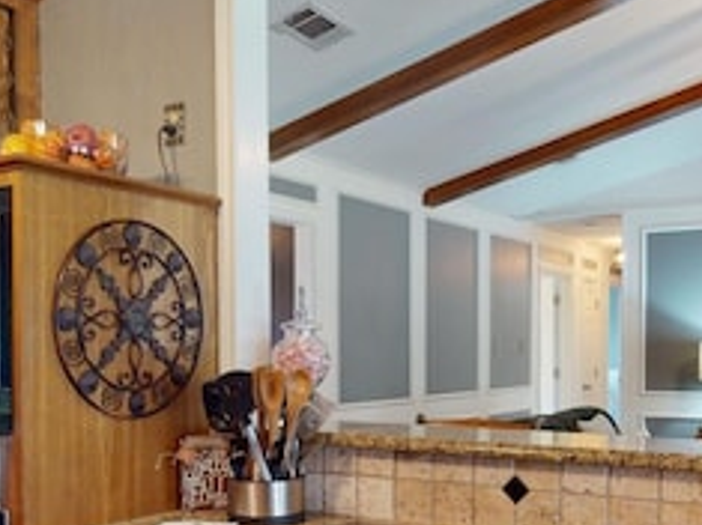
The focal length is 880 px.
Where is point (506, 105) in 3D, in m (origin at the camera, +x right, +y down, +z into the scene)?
(0.88, -0.86, 5.10)

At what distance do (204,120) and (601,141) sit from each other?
13.2 feet

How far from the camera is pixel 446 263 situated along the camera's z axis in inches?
269

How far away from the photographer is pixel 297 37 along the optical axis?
3.73 m

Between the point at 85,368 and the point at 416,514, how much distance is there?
0.83m

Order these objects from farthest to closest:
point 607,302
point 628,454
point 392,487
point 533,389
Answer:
1. point 607,302
2. point 533,389
3. point 392,487
4. point 628,454

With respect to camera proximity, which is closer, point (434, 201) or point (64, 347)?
point (64, 347)

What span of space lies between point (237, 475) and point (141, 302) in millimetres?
470

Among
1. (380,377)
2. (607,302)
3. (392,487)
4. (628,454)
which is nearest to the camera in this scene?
(628,454)

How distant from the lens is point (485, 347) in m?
7.26

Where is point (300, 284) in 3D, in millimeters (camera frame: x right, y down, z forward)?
(-293, 147, 5202)

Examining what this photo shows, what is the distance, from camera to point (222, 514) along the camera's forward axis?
211cm

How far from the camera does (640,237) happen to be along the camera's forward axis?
7045 mm

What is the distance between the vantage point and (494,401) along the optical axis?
7.40 metres

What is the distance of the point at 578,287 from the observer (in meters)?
9.37

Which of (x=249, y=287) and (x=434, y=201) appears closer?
(x=249, y=287)

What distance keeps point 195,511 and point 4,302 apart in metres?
0.69

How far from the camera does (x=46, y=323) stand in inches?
73.3

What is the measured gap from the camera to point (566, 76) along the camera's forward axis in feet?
15.8

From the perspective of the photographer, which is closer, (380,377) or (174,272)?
(174,272)

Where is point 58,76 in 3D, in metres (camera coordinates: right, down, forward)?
(-0.87, -0.54, 2.73)

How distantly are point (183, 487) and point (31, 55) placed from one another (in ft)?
4.70

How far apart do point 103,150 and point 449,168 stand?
411cm
